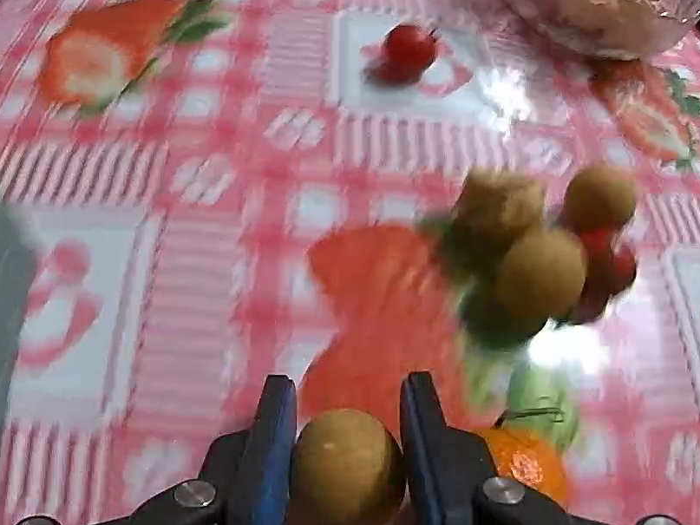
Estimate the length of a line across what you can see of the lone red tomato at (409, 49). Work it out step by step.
True span ≈ 2.1 cm
Edge pixels: (384, 42), (435, 58)
Apparent span = √((435 - 384)² + (58 - 42)²) = 53 px
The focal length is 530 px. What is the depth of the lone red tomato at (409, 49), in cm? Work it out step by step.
Distance from the camera = focal length · true span / apparent span = 530 · 2.1 / 53 = 21.0 cm
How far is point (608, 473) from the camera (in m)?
0.133
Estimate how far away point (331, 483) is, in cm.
9.5
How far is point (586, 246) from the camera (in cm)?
15.4
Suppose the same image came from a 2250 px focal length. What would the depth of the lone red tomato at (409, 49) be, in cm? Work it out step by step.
Distance from the camera = focal length · true span / apparent span = 2250 · 2.1 / 53 = 89.2 cm
